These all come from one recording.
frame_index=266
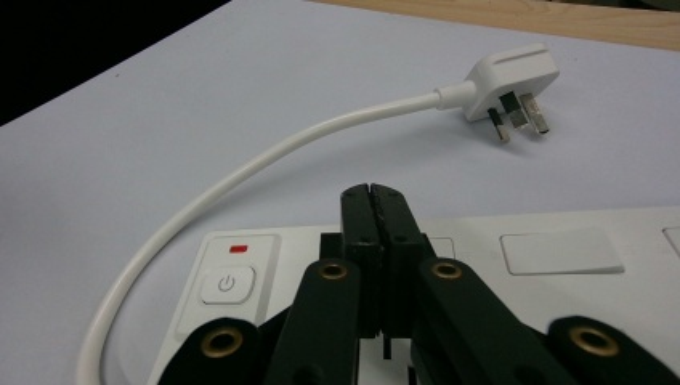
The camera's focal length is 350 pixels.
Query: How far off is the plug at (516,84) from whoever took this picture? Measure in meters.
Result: 0.150
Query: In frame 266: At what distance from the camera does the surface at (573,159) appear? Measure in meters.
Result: 0.152
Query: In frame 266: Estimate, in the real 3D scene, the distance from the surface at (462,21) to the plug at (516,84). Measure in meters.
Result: 0.178
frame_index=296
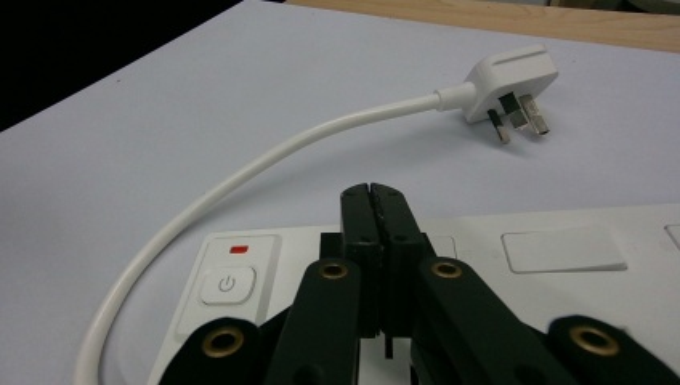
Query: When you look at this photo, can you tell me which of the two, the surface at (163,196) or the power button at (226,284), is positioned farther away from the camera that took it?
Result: surface at (163,196)
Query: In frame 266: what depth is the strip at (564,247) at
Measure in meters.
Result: 0.099
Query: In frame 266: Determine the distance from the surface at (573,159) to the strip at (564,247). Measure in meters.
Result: 0.072
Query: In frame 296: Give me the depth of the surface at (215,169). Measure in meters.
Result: 0.199
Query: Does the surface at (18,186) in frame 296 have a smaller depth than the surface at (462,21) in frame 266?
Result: Yes.
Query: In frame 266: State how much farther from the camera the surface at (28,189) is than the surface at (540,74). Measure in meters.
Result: 0.072
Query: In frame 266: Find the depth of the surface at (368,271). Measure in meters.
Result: 0.073
